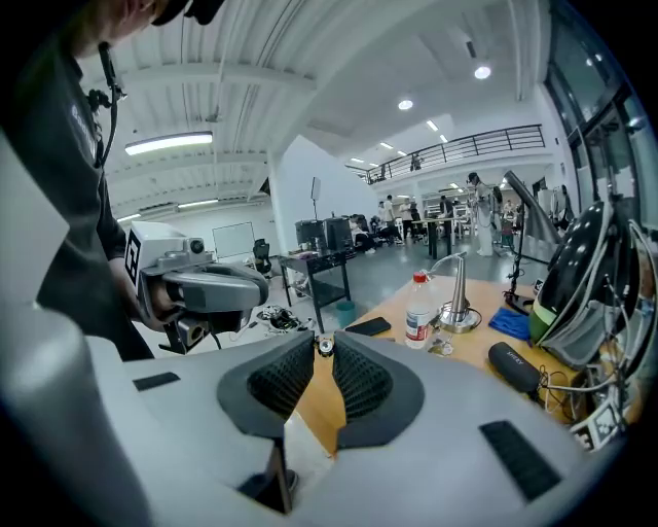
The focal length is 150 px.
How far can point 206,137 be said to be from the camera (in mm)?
1331

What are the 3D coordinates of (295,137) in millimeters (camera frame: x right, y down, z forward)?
(-521, -1961, 2084)

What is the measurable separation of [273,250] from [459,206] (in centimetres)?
613.0

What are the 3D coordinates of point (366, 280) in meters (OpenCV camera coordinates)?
(0.670, 0.362, 2.648)

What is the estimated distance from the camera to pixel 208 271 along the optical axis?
0.513ft

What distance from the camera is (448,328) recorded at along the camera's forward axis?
1.372 ft

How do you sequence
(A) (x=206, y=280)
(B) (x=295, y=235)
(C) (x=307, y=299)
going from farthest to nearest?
(B) (x=295, y=235) > (C) (x=307, y=299) > (A) (x=206, y=280)

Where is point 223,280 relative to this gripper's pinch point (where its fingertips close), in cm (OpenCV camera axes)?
(-8.4, -3.5, 1.3)

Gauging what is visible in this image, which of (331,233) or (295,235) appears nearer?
(295,235)

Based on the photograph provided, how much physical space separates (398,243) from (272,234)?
12.951ft

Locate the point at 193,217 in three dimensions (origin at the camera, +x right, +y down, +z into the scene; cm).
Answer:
(-379.6, -118.9, 349.9)

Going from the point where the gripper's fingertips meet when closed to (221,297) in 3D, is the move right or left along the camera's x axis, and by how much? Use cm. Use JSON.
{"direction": "left", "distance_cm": 8.5}

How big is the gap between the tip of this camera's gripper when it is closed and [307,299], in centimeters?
258.7

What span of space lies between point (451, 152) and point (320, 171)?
4292mm

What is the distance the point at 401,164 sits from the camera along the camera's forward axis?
4.646 metres

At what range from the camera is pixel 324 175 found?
3504mm

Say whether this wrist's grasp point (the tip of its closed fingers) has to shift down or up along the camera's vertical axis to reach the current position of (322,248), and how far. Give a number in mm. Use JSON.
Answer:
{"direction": "up", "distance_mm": 205}

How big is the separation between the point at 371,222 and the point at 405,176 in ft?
6.916

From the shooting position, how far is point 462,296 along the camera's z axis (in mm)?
416

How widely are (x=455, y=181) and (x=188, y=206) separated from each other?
26.271 ft

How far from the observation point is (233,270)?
0.152 meters

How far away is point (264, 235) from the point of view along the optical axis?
15.178 ft

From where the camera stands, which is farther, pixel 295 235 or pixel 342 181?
pixel 342 181

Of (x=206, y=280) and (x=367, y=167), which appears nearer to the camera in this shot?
(x=206, y=280)

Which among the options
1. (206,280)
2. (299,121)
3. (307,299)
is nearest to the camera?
(206,280)

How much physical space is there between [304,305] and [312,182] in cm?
260.7

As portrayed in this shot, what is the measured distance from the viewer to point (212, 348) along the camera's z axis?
58.95 inches
